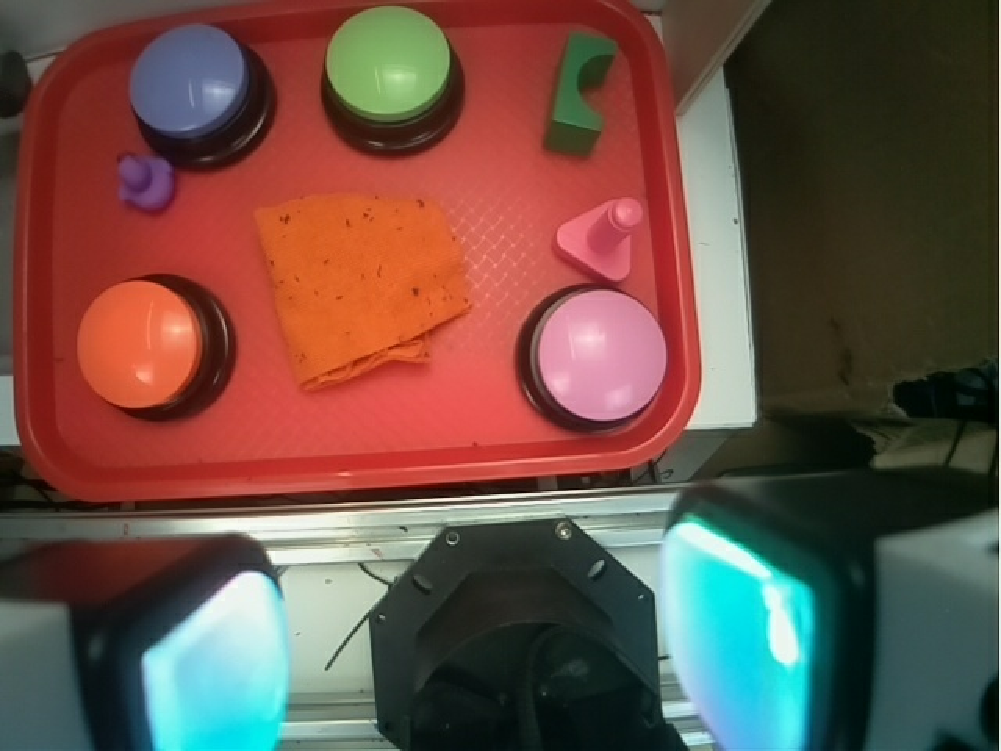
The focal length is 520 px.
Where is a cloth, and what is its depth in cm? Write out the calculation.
Pixel: (362, 285)
Opposite edges: (275, 300), (464, 256)
Apparent size = √((464 − 275)² + (300 − 256)²) = 194 px
Actual size ≈ 11.1 cm
Distance = focal length × actual size ÷ apparent size = 520 × 11.1 ÷ 194 = 29.8 cm
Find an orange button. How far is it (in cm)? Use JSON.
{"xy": [146, 346], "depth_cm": 25.9}
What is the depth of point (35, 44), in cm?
29.6
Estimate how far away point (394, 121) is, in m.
0.285
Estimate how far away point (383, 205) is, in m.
0.299
